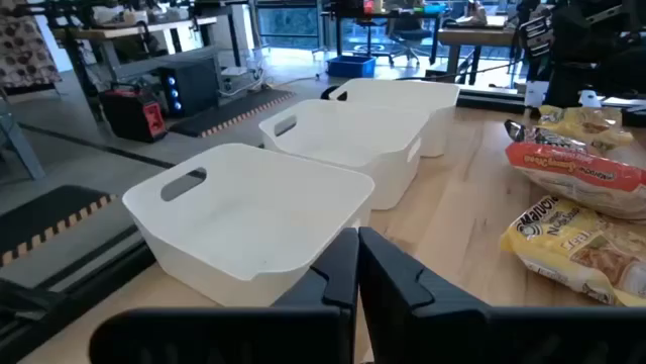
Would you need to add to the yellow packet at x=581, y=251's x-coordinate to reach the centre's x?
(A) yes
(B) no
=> B
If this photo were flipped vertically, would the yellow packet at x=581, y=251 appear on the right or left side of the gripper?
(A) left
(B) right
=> B
